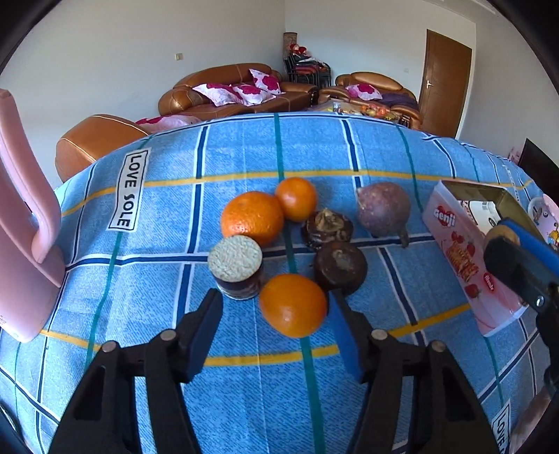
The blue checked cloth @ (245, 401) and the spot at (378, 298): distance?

Best guess: 11.0 cm.

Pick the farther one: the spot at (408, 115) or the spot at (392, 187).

I think the spot at (408, 115).

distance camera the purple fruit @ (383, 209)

The camera is 14.6 cm from the purple fruit @ (383, 209).

